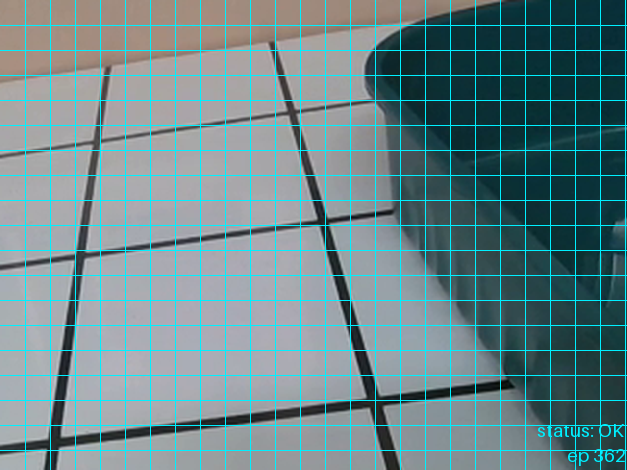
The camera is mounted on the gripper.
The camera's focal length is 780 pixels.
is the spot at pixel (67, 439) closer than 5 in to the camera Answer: No
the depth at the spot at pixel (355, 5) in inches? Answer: 18.8 in.
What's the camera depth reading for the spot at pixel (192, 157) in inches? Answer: It's 14.5 in away.
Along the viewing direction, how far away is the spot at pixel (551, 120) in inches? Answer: Looks like 13.4 in.
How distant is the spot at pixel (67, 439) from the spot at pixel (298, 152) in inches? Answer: Best guess: 7.3 in.
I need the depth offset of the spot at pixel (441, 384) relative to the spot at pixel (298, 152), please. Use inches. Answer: I'd say -5.0 in.
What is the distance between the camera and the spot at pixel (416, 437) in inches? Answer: About 8.8 in from the camera.
